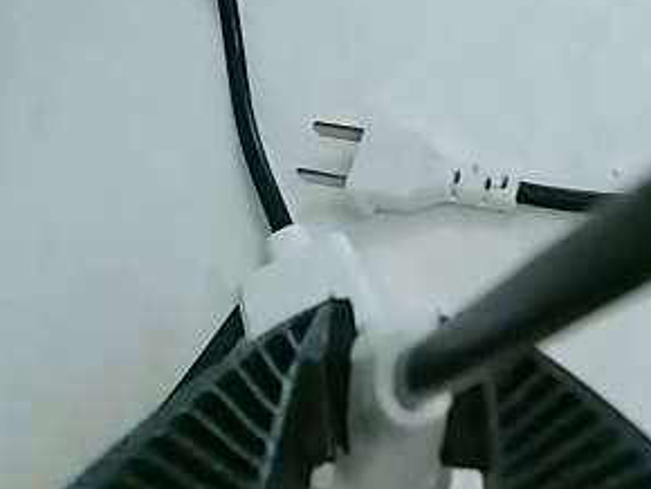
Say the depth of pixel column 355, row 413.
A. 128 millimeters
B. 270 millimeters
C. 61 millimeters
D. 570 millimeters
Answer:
A
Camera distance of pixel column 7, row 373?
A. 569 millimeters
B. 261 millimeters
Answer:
B
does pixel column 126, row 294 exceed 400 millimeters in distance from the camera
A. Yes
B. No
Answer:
B
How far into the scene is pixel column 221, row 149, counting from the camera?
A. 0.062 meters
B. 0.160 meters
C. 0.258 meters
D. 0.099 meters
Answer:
C
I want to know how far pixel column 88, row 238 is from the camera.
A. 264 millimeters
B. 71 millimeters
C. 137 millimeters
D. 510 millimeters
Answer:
A
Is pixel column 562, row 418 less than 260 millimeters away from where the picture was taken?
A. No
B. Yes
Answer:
B
